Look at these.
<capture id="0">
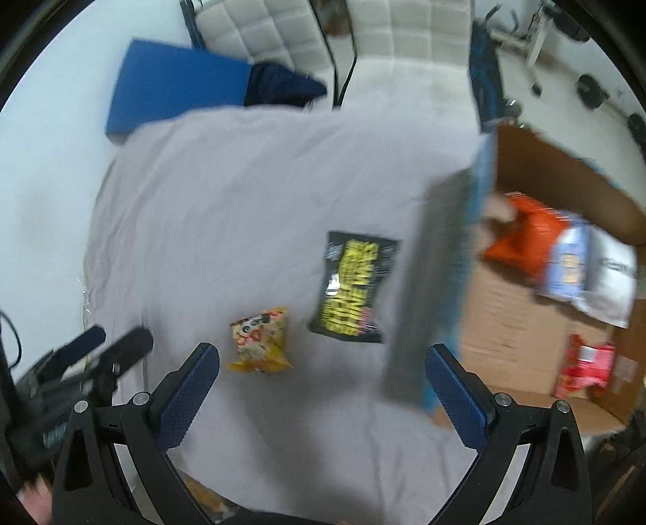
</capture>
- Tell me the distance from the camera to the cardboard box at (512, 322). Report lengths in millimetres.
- about 223 mm
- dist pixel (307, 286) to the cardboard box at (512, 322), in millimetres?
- about 253 mm
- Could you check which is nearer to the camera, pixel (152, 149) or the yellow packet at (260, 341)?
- the yellow packet at (260, 341)
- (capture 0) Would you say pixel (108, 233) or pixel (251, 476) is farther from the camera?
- pixel (108, 233)
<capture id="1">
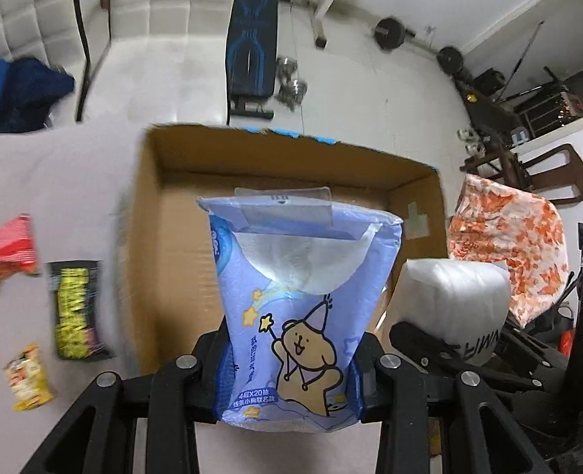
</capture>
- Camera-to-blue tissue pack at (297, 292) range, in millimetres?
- about 89 mm
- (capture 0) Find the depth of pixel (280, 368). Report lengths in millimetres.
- about 267 mm
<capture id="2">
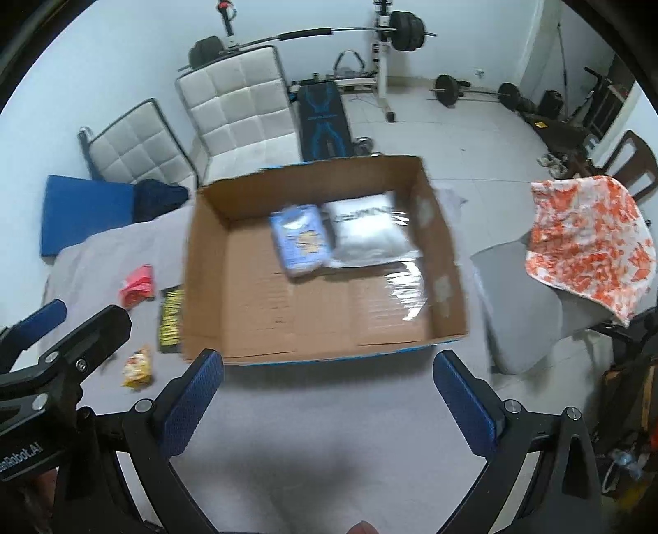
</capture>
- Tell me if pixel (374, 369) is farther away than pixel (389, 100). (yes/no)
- no
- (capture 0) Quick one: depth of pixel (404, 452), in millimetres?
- about 244 mm
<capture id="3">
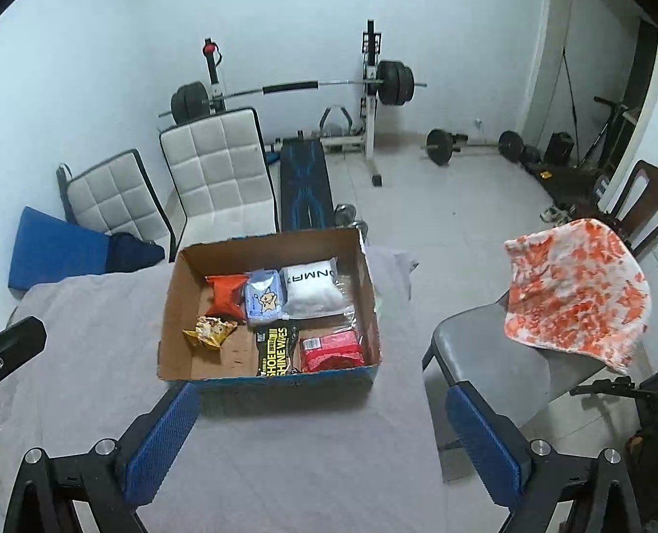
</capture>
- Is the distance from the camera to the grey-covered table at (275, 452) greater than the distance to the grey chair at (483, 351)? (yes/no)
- no
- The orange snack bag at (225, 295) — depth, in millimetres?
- about 507 mm
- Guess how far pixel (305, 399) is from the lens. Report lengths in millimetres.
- about 445 mm
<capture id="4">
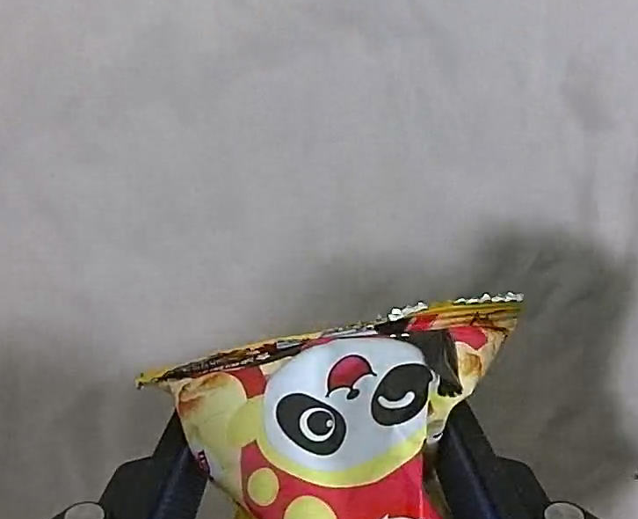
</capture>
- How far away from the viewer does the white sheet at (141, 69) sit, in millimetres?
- about 224 mm
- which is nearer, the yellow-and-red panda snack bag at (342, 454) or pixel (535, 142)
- the yellow-and-red panda snack bag at (342, 454)
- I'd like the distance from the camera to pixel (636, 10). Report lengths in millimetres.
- about 236 mm
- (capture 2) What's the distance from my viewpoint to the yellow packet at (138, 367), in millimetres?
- about 334 mm
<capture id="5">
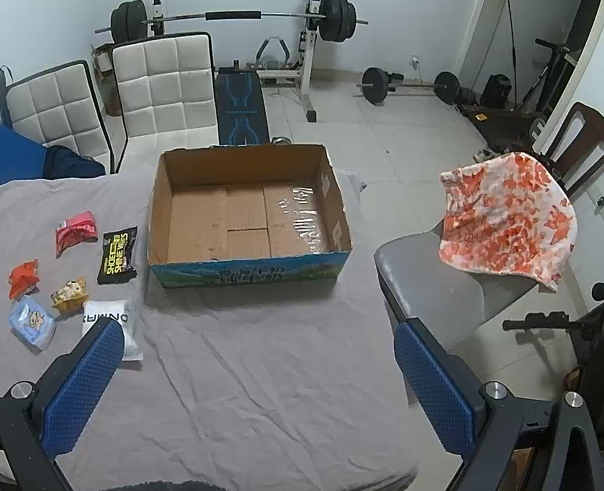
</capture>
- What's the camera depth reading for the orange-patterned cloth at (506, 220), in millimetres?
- about 884 mm
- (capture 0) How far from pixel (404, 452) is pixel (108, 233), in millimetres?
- about 678 mm
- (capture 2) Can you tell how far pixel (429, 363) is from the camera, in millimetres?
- about 329 mm
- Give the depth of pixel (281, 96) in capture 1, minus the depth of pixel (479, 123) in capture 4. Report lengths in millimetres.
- 1000 mm
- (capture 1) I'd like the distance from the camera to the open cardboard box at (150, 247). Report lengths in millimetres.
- about 245 mm
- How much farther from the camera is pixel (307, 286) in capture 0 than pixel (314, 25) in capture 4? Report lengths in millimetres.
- 64 mm
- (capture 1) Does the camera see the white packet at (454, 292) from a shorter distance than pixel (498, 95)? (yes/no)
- yes
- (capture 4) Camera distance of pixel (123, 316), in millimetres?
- about 212 mm
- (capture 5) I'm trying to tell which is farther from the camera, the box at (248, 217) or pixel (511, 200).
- pixel (511, 200)
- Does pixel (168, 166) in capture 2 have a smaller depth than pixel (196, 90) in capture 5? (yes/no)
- yes
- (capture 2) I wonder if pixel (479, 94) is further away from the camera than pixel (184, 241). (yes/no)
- yes
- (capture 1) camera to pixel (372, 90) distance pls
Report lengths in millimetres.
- about 1492 mm
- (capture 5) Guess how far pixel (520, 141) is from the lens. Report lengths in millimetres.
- about 2033 mm
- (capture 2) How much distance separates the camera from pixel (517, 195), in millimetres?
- about 1227 mm
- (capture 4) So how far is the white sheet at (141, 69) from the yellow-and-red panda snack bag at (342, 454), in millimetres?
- about 199 mm
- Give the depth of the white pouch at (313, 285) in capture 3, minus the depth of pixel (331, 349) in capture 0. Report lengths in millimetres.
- 226 mm
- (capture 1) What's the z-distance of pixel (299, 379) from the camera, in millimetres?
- about 85 mm
